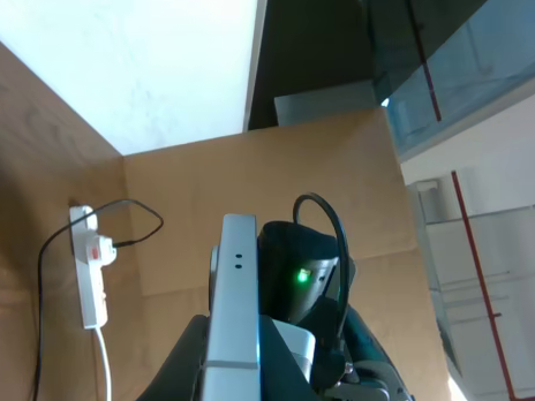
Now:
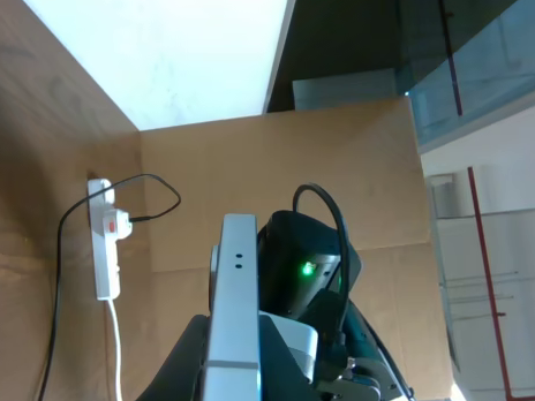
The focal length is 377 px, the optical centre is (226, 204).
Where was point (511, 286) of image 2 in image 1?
[505, 286]
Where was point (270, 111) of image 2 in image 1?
[251, 128]
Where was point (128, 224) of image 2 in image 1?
[112, 249]
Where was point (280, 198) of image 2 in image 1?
[271, 211]
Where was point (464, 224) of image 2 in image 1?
[452, 227]
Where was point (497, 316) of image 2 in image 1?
[493, 317]
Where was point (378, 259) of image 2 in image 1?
[367, 269]
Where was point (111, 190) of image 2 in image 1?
[93, 216]
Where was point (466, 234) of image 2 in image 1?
[455, 237]
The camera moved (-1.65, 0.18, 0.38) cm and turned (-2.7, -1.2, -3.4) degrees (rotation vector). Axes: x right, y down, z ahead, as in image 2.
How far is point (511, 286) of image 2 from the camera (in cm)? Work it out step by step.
Same point in image 1: (505, 286)
Lens distortion: small
Without the rotation = (505, 286) rotated by (2.7, 1.2, 3.4) degrees = (510, 285)
Parallax in x = 510 − 511 = -1 px, too small to triangulate
Depth ≈ 293.9 cm
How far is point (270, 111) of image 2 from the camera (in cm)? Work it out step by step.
Same point in image 1: (251, 128)
Lens distortion: small
Without the rotation = (251, 128) rotated by (2.7, 1.2, 3.4) degrees = (264, 111)
Parallax in x = 264 − 270 = -6 px, too small to triangulate
Depth ≈ 104.6 cm
